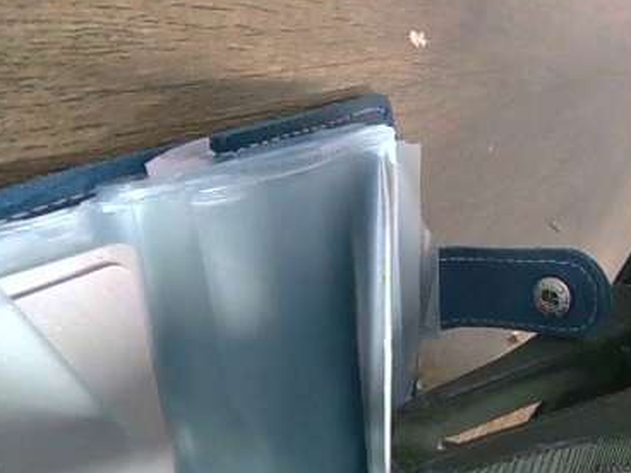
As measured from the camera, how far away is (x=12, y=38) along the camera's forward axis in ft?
0.27

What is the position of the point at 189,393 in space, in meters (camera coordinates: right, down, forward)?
(-0.017, 0.022, 0.095)

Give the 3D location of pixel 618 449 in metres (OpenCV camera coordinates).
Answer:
(0.058, 0.041, 0.121)

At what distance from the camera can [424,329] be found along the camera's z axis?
0.524 ft

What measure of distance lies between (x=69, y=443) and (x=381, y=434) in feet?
0.21

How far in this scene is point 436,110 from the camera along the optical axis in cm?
18.2

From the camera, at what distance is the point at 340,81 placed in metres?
0.14

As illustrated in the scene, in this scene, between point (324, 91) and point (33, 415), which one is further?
point (324, 91)

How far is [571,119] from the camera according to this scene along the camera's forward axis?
306mm

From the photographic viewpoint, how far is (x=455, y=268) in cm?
15.9

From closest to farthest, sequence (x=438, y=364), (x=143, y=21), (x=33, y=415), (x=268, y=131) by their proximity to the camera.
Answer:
1. (x=33, y=415)
2. (x=143, y=21)
3. (x=268, y=131)
4. (x=438, y=364)

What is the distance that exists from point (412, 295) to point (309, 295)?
0.134 feet

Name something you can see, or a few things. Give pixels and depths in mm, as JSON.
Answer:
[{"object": "pale card", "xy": [2, 441], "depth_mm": 72}]

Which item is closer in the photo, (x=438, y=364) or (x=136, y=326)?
(x=136, y=326)

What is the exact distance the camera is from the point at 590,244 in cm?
35.8

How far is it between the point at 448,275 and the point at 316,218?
5.6 cm

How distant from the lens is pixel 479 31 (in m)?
0.20

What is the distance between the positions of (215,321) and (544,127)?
20.8cm
